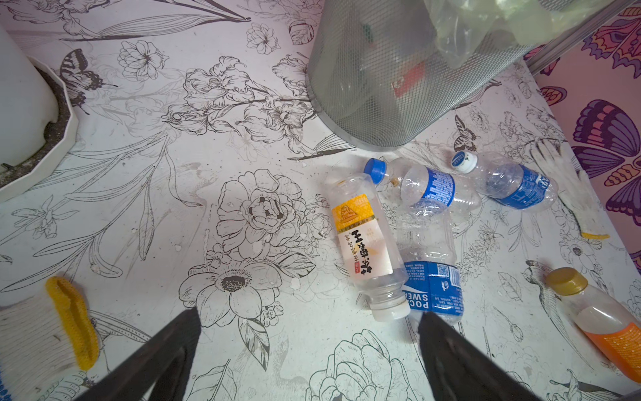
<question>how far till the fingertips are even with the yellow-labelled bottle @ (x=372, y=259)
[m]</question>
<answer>0.127 m</answer>
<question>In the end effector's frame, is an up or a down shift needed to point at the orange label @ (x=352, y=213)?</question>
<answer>down</answer>
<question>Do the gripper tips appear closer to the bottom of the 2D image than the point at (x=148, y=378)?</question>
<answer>no</answer>
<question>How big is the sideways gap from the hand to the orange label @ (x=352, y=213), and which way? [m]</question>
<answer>right by 0.049 m</answer>
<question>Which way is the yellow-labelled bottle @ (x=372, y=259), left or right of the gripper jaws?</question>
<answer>right</answer>
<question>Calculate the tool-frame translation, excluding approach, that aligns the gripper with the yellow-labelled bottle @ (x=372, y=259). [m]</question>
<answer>right by 0.068 m, then down by 0.080 m</answer>
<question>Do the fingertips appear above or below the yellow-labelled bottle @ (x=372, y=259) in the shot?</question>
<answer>below</answer>
